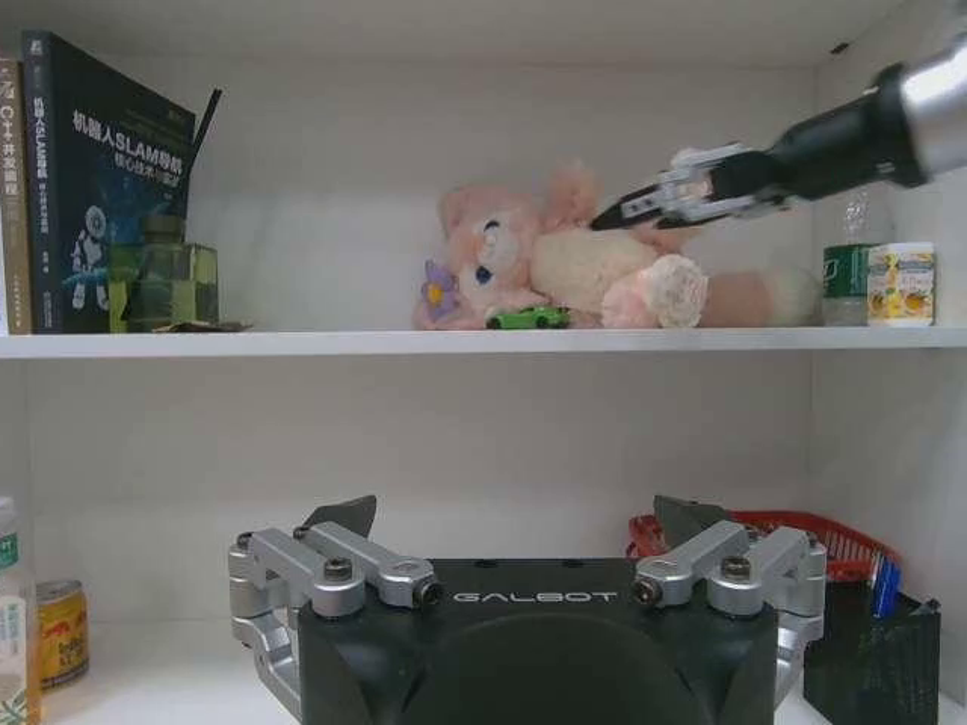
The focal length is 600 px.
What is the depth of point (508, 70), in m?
0.704
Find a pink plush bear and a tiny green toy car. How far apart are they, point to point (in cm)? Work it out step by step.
Pink plush bear: at (559, 265), depth ~ 61.0 cm
Tiny green toy car: at (529, 317), depth ~ 55.5 cm
Gap in the image plane ~ 6.9 cm
Depth gap = 61.0 - 55.5 = 5.5 cm
Straight-line distance = sqrt(gap in the image plane**2 + depth gap**2) = sqrt(6.9**2 + 5.5**2) = 8.8 cm
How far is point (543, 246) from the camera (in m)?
0.620
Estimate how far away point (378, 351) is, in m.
0.482
